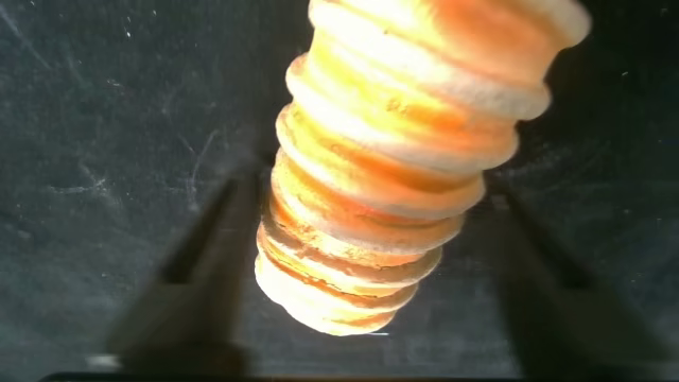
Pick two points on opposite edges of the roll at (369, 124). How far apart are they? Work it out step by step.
Actual span ≈ 5.9 cm
Endpoints: (286, 79), (483, 186)
Span in the image = √((483 − 286)² + (186 − 79)²) = 224 px
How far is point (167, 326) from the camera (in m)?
0.074
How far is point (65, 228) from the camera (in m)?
0.163
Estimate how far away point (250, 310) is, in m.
0.204
